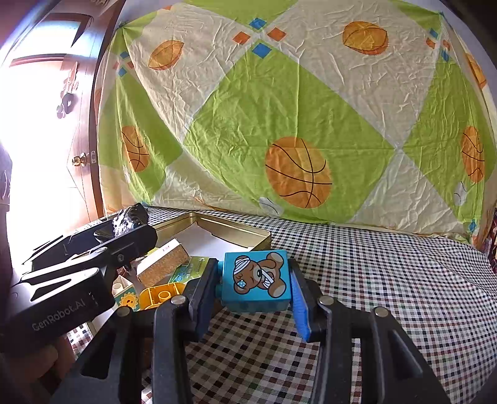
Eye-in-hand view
[request] Is the blue toy block near 256,278 to the left or right of the checked cloth near 373,271 in the image?
[reply] left
[request] Is the blue toy block near 256,278 more than 0.091 m in width? (Y/N)
[reply] N
[request] Is the checked cloth near 373,271 farther from the camera or closer to it than the blue toy block near 256,278?
[reply] farther
